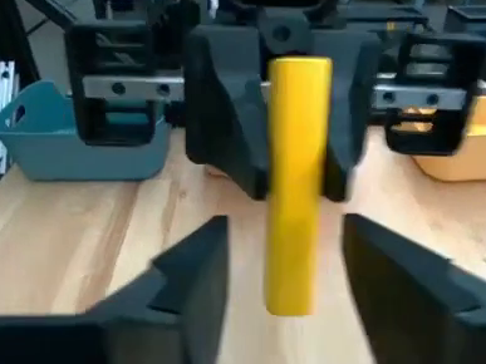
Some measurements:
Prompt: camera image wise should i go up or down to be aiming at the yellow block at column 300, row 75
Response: Up.

